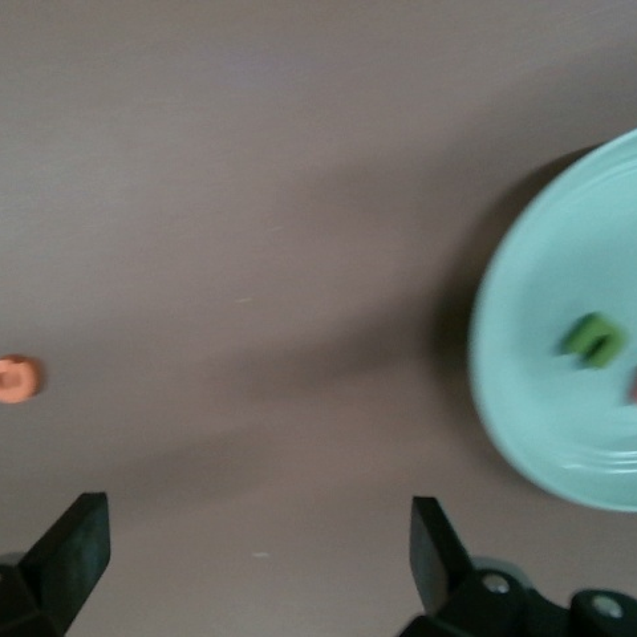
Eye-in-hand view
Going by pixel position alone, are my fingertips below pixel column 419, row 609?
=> no
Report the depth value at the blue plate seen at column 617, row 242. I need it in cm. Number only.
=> 24.9
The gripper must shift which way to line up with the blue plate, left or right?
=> right
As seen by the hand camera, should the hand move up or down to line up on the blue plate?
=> up
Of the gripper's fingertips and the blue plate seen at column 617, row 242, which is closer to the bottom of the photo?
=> the gripper's fingertips
